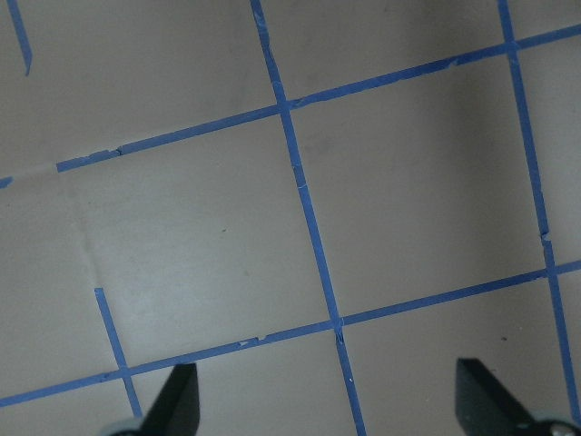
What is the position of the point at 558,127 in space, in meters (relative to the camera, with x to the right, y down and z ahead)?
(0.276, -0.094, 0.436)

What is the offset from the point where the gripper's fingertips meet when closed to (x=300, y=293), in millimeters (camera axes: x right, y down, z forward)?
(-3, 26, 304)

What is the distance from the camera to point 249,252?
0.460 meters

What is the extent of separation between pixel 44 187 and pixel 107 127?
0.097 meters

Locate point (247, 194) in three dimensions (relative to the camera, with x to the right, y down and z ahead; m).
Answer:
(-0.048, -0.025, 0.452)

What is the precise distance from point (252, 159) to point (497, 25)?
0.925ft

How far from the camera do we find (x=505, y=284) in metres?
0.458

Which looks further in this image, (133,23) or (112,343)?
(112,343)

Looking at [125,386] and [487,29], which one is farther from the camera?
[125,386]

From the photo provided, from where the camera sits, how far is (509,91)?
432 millimetres

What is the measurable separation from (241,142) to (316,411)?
0.313m

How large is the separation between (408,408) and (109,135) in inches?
17.53

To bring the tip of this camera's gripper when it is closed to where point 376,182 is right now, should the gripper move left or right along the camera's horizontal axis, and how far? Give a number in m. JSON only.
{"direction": "right", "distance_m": 0.077}

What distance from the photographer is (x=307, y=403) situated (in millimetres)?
481

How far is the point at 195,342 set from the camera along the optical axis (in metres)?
0.474

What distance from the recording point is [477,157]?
44.2 centimetres

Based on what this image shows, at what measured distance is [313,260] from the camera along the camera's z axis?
1.507ft

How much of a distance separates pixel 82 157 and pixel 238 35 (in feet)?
0.686

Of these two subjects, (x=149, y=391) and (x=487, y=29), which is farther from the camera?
(x=149, y=391)

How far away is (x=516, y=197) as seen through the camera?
44.6cm

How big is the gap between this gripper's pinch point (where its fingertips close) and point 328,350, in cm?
32.6

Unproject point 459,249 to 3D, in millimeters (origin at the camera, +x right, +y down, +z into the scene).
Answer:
(180, 34, 454)

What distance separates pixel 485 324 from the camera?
46.4 cm

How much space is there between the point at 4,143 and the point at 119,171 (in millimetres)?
126

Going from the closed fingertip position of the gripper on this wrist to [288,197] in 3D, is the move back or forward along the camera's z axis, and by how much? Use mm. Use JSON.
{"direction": "forward", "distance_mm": 291}
